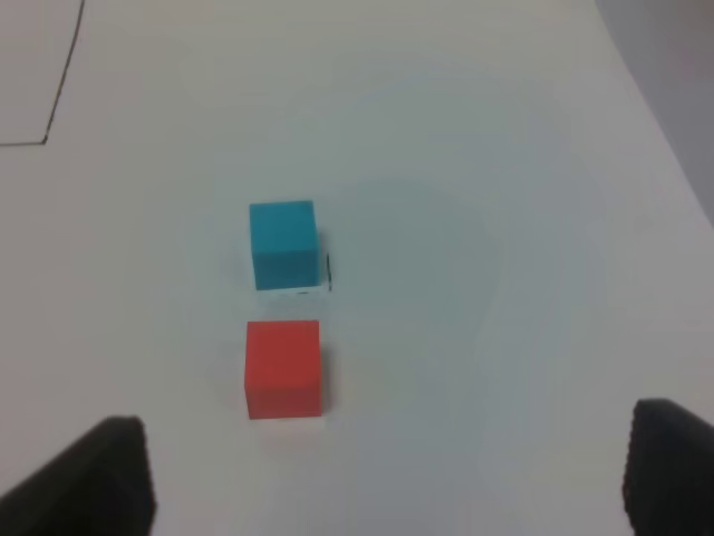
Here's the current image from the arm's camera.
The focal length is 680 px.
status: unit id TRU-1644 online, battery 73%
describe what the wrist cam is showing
A red cube and a blue cube sit on a pale tabletop, with dark blurry gripper fingers at the lower left and right edges.
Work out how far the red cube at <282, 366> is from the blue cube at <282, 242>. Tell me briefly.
About 3.4 inches, straight-line.
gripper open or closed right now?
The gripper is open.
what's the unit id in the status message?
TRU-1644
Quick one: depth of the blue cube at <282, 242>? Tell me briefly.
That's 15.8 inches.
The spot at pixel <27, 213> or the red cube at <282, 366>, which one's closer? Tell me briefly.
Looks like the red cube at <282, 366>.
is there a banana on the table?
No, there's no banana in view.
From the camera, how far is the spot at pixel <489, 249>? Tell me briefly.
About 18.1 inches from the camera.
